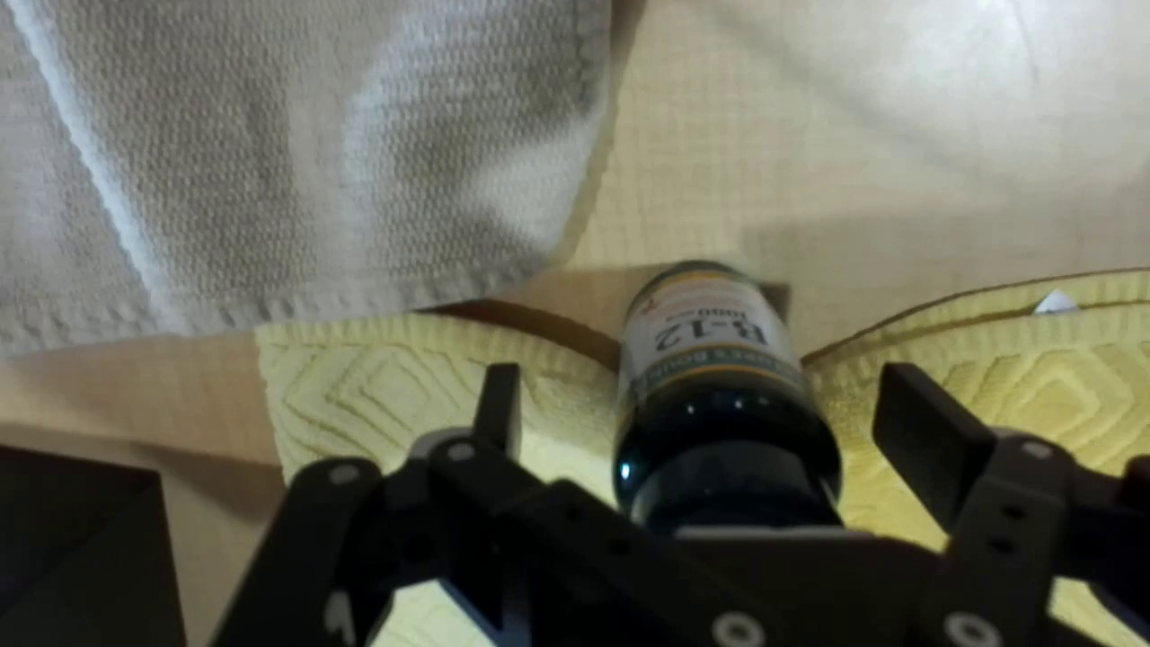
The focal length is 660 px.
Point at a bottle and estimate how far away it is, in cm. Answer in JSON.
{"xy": [729, 461], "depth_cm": 13.4}
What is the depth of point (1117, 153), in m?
0.187
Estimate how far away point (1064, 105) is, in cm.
18.3
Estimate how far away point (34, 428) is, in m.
0.259
